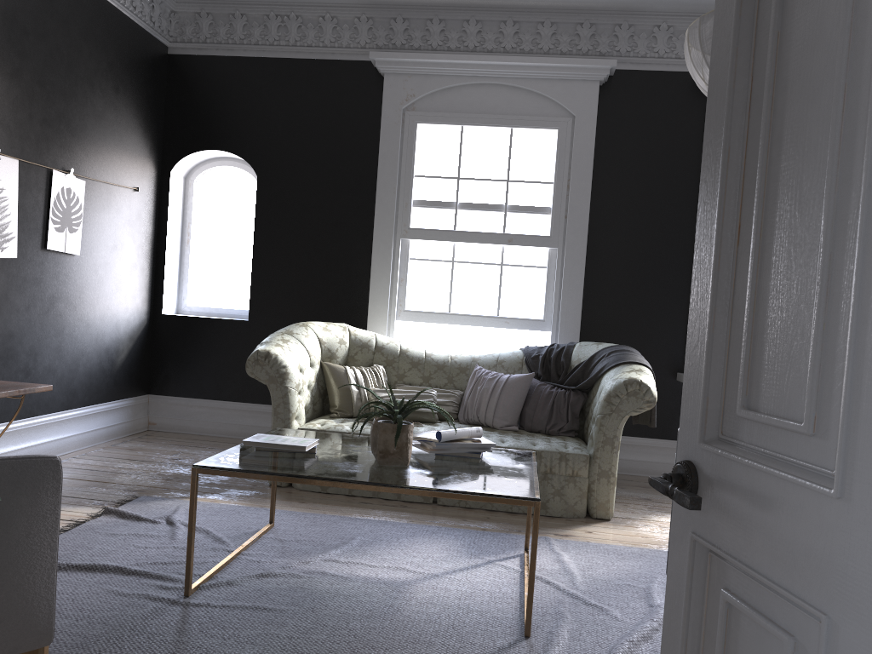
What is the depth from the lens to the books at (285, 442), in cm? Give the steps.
Edges: (242, 440), (316, 446)
Actual span across the view ≈ 35.0 cm
Apparent span = √((316 - 242)² + (446 - 440)²) = 74 px
Focal length ≈ 760 px
Distance from the camera = focal length × actual span / apparent span = 760 × 35.0 / 74 = 359.5 cm
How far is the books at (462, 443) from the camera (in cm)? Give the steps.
Edges: (421, 442), (494, 442)
Actual span across the view ≈ 37.2 cm
Apparent span = 494 - 421 = 73 px
Distance from the camera = focal length × actual span / apparent span = 760 × 37.2 / 73 = 387.3 cm
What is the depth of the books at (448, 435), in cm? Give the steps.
Edges: (416, 439), (483, 430)
Actual span across the view ≈ 34.1 cm
Apparent span = √((483 - 416)² + (439 - 430)²) = 68 px
Distance from the camera = focal length × actual span / apparent span = 760 × 34.1 / 68 = 381.1 cm
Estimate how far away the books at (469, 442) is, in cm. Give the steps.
Edges: (436, 443), (495, 443)
Actual span across the view ≈ 29.7 cm
Apparent span = 495 - 436 = 59 px
Distance from the camera = focal length × actual span / apparent span = 760 × 29.7 / 59 = 382.6 cm
